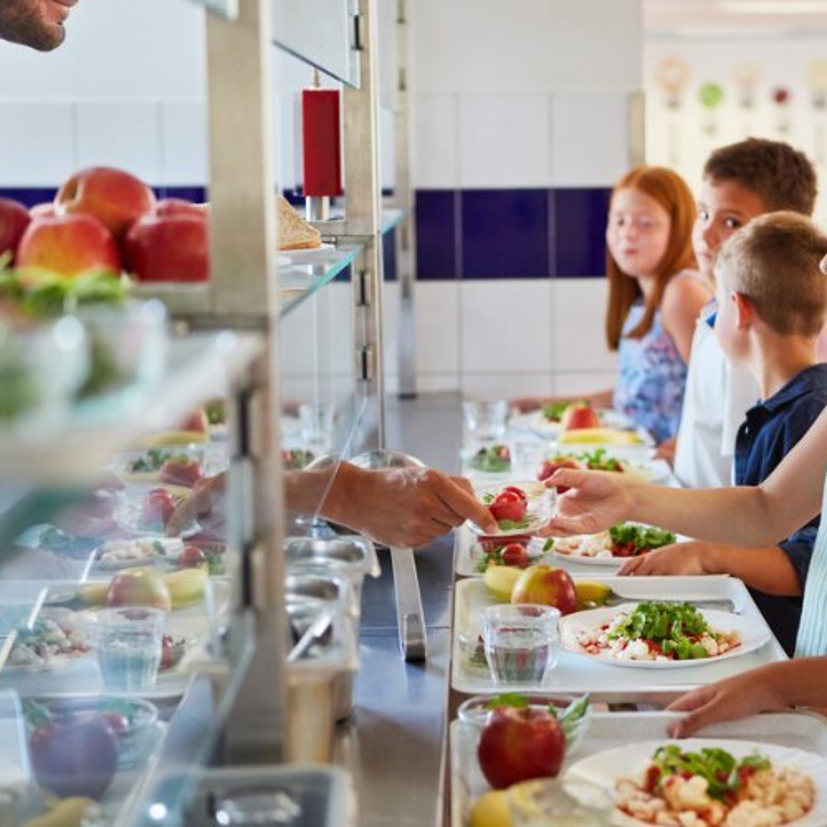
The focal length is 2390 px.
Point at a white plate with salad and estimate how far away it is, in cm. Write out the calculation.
Pixel: (660, 635)
Edge pixels: (561, 634), (769, 635)
Size in the image = sqrt((769 - 561)^2 + (635 - 634)^2) = 208 px
True size ≈ 24.0 cm
Depth = focal length * true size / size in the image = 2390 * 24.0 / 208 = 275.8 cm
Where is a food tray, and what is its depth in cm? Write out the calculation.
Pixel: (604, 672)
Edge pixels: (455, 652), (773, 639)
Size in the image = sqrt((773 - 455)^2 + (652 - 639)^2) = 318 px
True size ≈ 35.4 cm
Depth = focal length * true size / size in the image = 2390 * 35.4 / 318 = 266.1 cm
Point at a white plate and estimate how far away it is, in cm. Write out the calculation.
Pixel: (712, 616)
Edge pixels: (561, 634), (769, 637)
Size in the image = sqrt((769 - 561)^2 + (637 - 634)^2) = 208 px
True size ≈ 24.5 cm
Depth = focal length * true size / size in the image = 2390 * 24.5 / 208 = 281.5 cm
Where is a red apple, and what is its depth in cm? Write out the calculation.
Pixel: (68, 245)
Edge pixels: (20, 242), (118, 250)
Size in the image = sqrt((118 - 20)^2 + (250 - 242)^2) = 98 px
True size ≈ 7.5 cm
Depth = focal length * true size / size in the image = 2390 * 7.5 / 98 = 182.9 cm
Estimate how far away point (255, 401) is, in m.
1.82
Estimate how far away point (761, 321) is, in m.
3.47
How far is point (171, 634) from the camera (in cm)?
225.6
